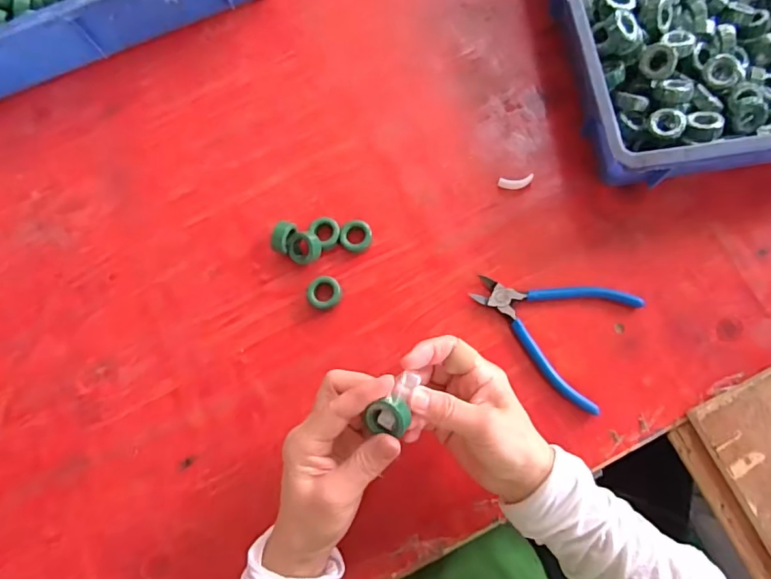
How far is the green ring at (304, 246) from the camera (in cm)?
47.1
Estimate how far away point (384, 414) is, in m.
0.332
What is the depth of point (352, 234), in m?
0.474
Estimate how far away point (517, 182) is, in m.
0.489
